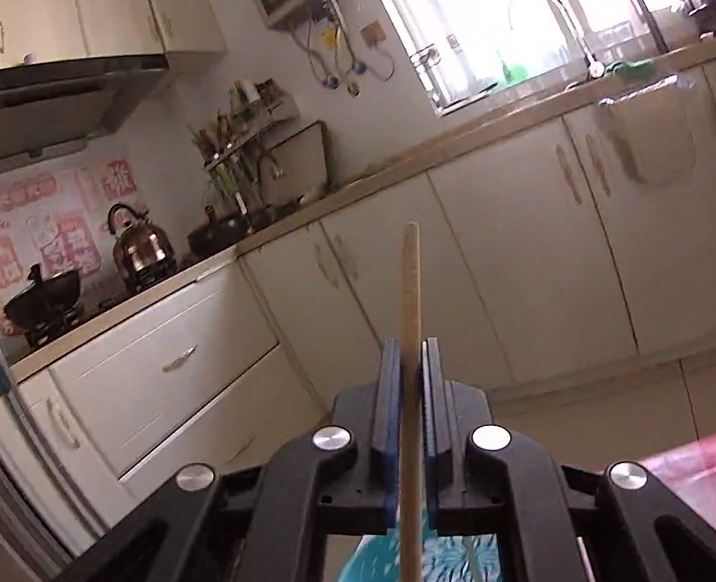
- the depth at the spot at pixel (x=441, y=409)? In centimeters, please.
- Somewhere near 9.4 cm.
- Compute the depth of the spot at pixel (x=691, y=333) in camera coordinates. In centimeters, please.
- Somewhere near 92.0 cm.
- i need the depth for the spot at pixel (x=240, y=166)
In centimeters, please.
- I'd say 186.9 cm.
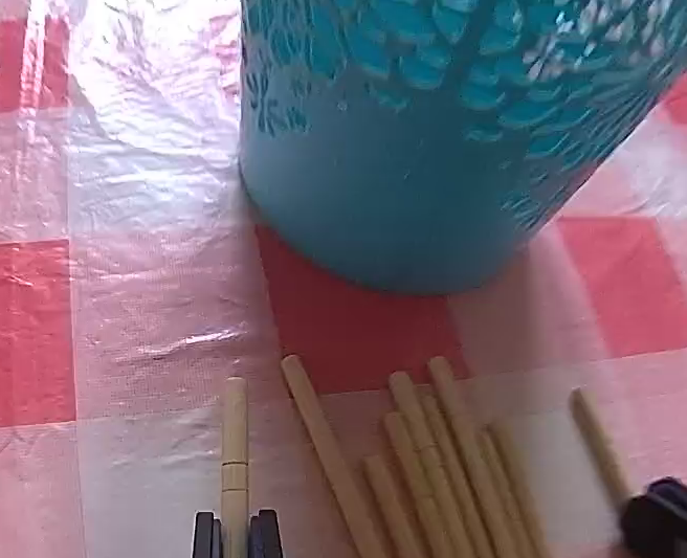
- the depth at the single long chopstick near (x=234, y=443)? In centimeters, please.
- Somewhere near 15.3 cm.
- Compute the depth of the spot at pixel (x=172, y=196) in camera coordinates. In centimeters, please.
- Somewhere near 19.4 cm.
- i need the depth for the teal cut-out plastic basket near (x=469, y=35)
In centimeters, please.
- I'd say 11.1 cm.
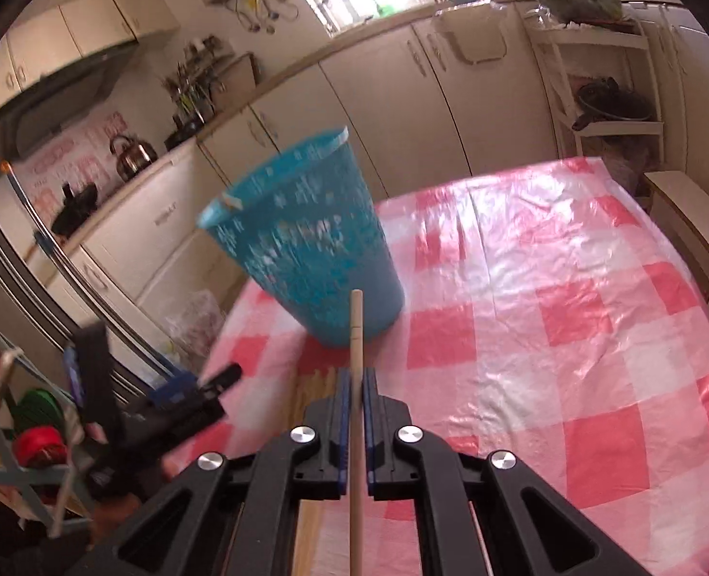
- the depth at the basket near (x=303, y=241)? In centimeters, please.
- Somewhere near 18.6 cm.
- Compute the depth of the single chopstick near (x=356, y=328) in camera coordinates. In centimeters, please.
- Somewhere near 14.6 cm.
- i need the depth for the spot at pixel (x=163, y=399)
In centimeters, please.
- I'd say 22.9 cm.
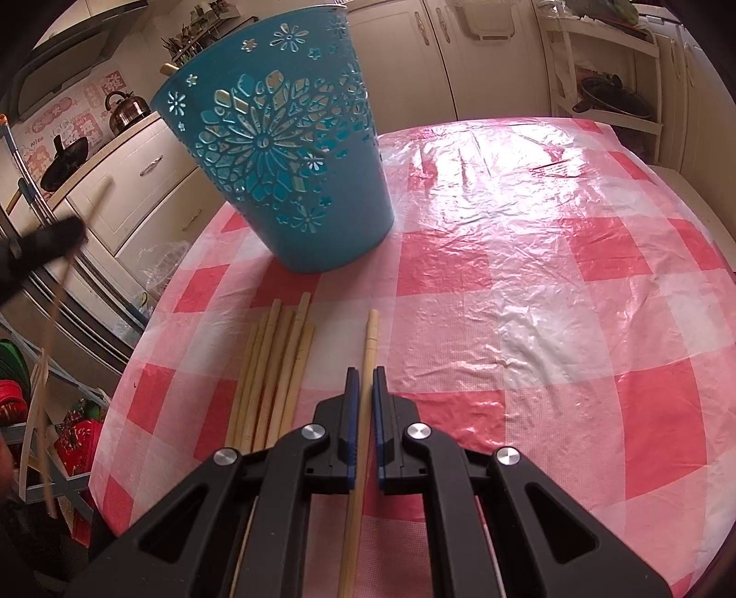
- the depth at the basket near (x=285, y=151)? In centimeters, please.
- Somewhere near 12.2 cm.
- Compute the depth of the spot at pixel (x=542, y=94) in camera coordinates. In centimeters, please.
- Somewhere near 64.9 cm.
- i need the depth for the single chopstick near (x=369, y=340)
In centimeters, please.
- I'd say 14.6 cm.
